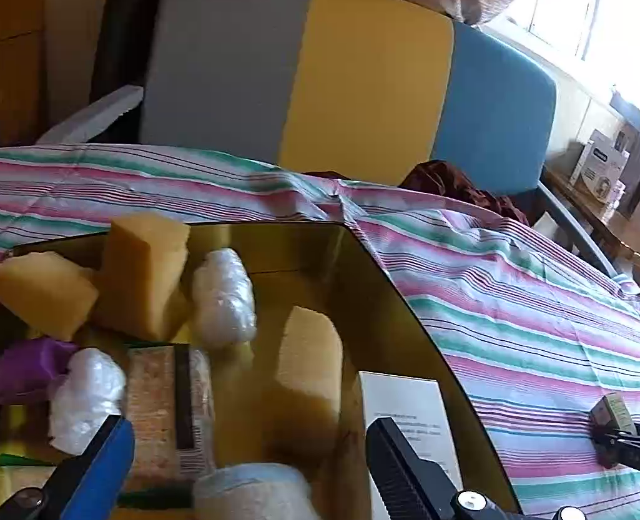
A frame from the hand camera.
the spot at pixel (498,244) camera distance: 18.7 in.
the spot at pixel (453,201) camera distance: 22.6 in.
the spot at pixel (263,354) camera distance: 10.3 in.
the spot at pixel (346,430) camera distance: 7.6 in.
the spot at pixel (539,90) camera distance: 36.3 in.
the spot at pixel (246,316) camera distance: 9.8 in.
